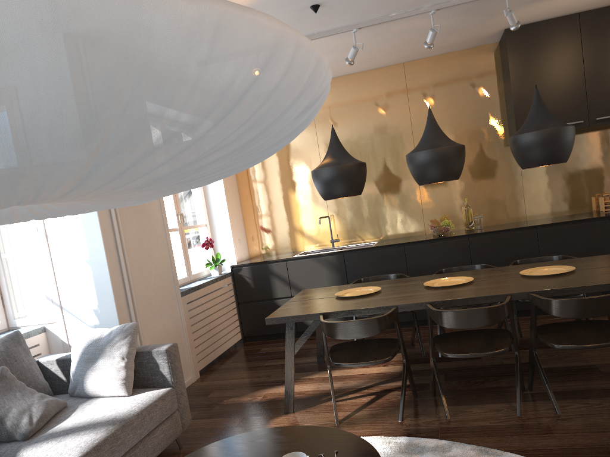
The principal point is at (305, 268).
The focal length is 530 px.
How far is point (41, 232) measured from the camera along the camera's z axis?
381cm

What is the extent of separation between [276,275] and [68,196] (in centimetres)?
480

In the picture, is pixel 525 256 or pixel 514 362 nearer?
pixel 514 362

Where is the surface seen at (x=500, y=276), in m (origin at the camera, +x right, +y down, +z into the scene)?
(1.40, 0.06, 3.78)

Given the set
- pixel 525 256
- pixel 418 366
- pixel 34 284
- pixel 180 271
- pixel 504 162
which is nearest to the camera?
pixel 418 366

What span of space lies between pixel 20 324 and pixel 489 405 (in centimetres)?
339

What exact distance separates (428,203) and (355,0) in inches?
104

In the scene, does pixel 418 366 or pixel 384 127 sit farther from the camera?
pixel 384 127

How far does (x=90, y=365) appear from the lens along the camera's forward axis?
3.20 metres

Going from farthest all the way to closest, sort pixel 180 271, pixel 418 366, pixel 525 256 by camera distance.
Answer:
pixel 180 271 > pixel 525 256 > pixel 418 366

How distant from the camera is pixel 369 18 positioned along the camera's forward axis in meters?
4.20

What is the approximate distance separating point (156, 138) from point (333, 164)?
120 inches

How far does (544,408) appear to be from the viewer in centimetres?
310

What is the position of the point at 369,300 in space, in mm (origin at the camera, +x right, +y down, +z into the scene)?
(446, 224, 3671)

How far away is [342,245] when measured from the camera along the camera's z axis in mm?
6202

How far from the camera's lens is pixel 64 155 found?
2.35ft

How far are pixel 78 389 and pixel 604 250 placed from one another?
15.1ft

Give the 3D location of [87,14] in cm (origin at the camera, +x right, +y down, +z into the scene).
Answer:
(-23, -27, 55)

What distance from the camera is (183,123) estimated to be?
754 millimetres

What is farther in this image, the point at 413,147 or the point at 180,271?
the point at 180,271

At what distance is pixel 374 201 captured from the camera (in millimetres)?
6045

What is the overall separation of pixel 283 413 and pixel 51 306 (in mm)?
1884

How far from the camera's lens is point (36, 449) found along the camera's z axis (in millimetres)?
2532
